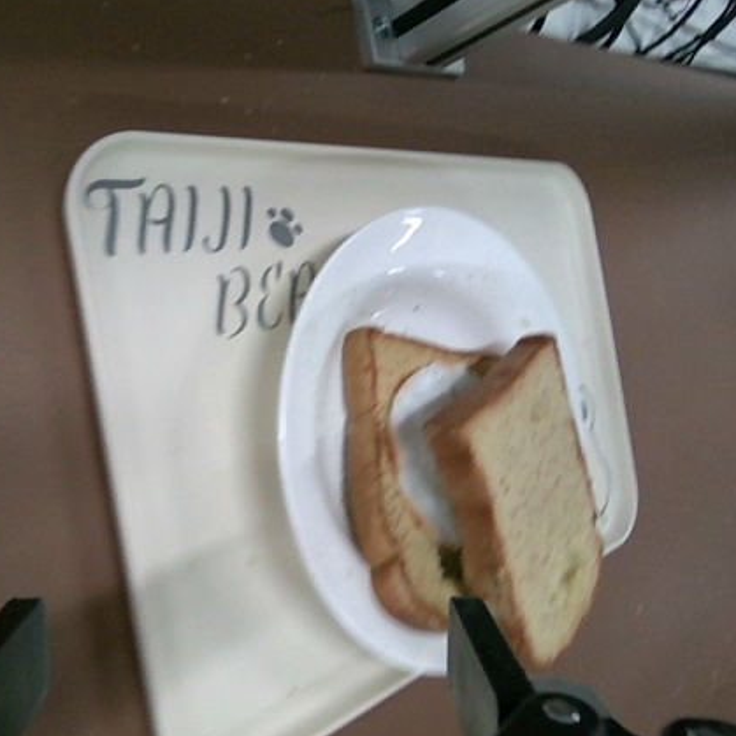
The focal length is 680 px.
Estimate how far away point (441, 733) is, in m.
0.362
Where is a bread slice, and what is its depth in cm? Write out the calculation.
Pixel: (506, 452)
Edges: (488, 374), (557, 653)
Size in the image = √((557 − 488)² + (653 − 374)²) = 287 px
Real size ≈ 14.1 cm
Distance = focal length × real size / size in the image = 680 × 14.1 / 287 = 33.4 cm
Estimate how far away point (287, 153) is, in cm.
33.1
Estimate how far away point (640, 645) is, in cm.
49.4
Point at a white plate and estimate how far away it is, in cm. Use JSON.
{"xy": [424, 273], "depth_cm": 35.8}
